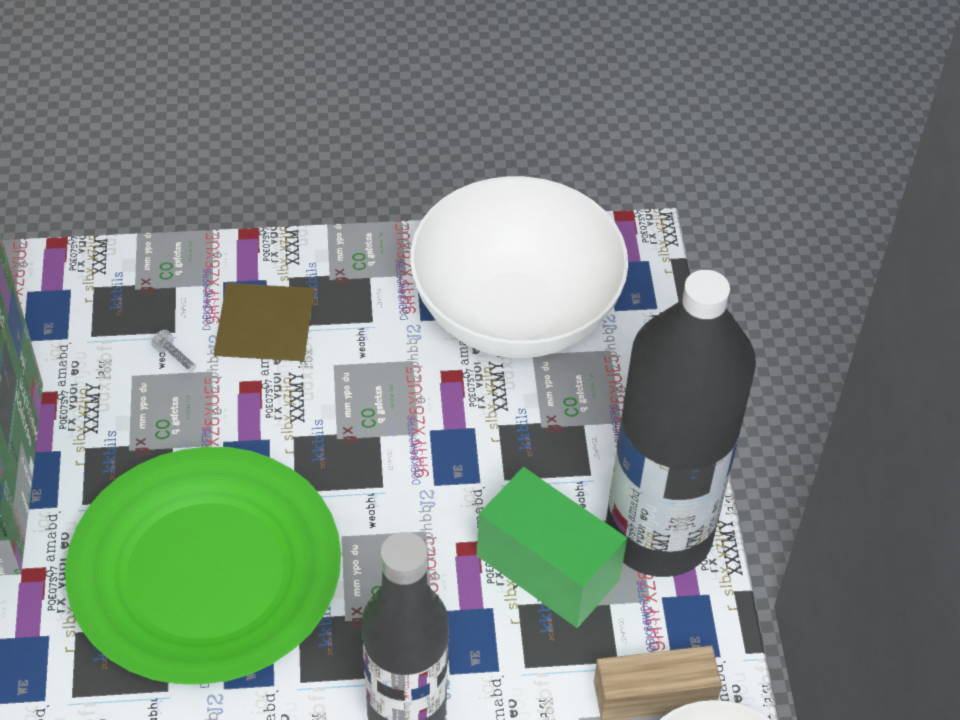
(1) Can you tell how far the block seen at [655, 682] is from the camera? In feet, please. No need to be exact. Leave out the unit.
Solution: 4
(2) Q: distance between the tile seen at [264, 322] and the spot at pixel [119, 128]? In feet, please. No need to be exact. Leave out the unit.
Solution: 4
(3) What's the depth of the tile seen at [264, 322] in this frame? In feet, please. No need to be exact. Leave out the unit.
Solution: 5
